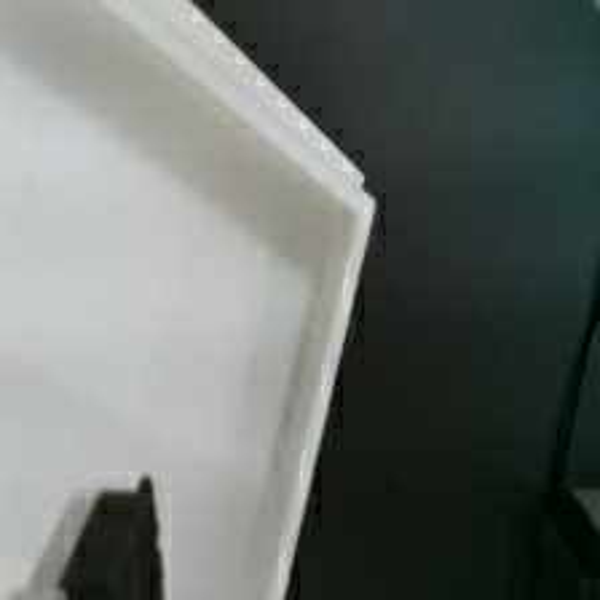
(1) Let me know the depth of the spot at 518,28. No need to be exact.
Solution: 27cm
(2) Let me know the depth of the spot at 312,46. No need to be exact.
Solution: 23cm
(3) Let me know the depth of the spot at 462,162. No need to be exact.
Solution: 27cm
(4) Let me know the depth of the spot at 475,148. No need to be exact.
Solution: 27cm
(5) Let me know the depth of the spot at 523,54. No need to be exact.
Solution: 28cm
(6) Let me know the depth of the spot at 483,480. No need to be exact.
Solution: 30cm
